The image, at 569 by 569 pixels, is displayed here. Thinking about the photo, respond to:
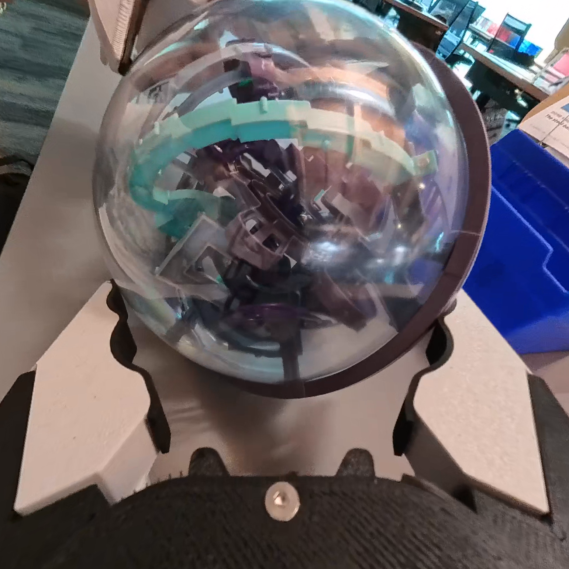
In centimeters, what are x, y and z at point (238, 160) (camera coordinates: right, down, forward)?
(-1.3, -3.5, 8.5)

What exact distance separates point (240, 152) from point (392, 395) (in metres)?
0.183

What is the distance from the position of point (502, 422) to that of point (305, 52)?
0.353ft

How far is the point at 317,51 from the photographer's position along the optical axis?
3.45 inches

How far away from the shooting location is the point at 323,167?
0.275 feet

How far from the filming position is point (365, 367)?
0.102m

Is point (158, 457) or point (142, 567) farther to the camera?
point (158, 457)

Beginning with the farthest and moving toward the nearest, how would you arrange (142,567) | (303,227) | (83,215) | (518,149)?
(518,149) > (83,215) > (303,227) > (142,567)

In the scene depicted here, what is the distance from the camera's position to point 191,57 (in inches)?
3.60

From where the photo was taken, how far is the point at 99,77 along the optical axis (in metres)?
0.323

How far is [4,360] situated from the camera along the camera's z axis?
0.457ft

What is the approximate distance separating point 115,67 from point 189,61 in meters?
0.030

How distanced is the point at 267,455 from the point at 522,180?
442 mm

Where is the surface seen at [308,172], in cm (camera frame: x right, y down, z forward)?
(0.7, -3.1, 8.4)

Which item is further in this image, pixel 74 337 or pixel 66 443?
pixel 74 337

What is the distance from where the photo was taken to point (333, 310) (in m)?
0.093

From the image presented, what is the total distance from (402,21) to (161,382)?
3.916 m

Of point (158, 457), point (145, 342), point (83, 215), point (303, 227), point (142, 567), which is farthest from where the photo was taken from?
point (83, 215)

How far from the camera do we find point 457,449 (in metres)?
0.060

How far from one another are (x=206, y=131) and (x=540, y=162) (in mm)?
445

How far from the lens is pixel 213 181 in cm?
8.7

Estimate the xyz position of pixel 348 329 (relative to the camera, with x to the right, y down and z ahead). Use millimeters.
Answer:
(21, 15, 96)

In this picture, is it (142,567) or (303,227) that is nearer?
(142,567)
